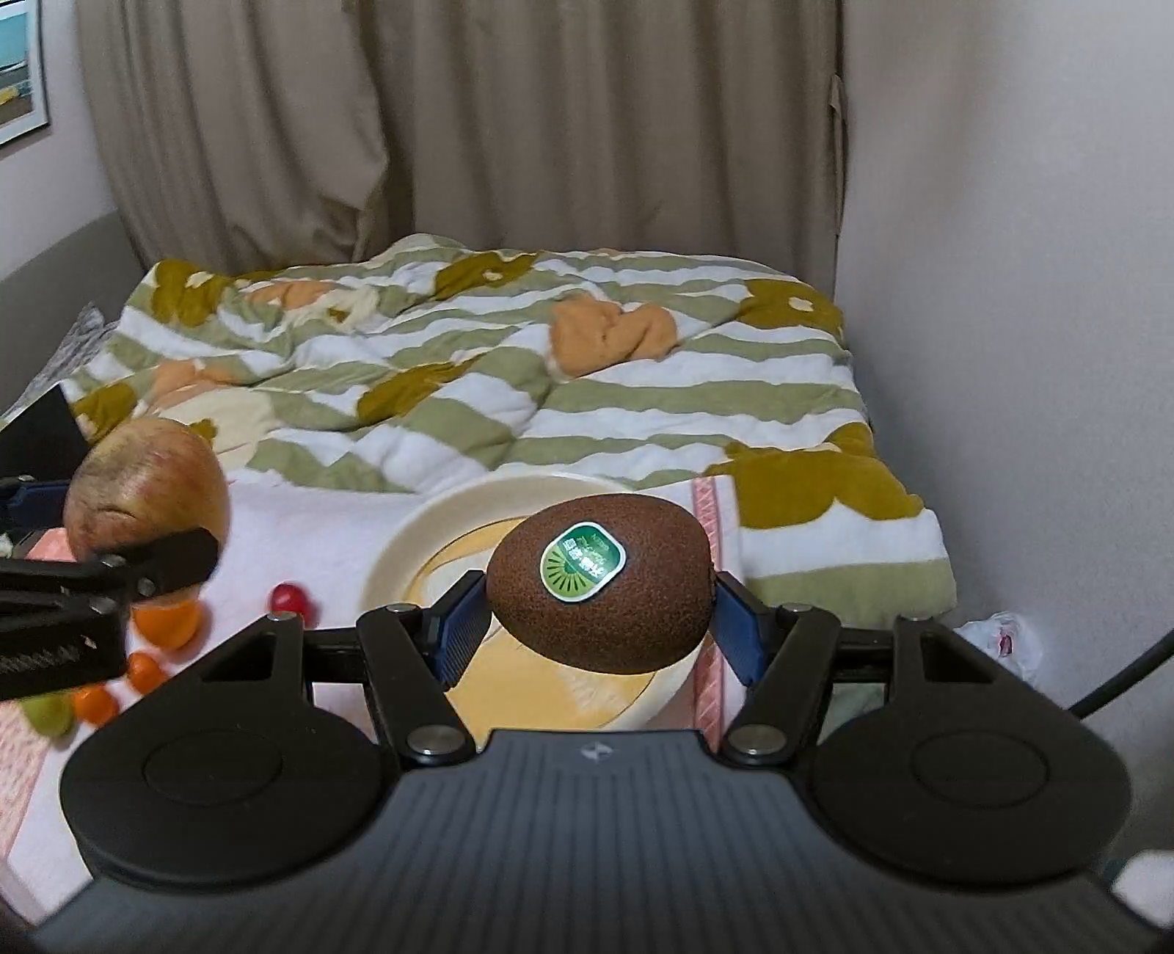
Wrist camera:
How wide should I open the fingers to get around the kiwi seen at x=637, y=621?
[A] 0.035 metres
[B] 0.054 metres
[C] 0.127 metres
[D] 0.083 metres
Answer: [B]
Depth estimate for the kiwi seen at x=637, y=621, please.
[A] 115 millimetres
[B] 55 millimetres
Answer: [A]
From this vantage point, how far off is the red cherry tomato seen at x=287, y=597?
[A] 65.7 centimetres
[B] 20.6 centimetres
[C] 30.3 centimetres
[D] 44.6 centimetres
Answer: [C]
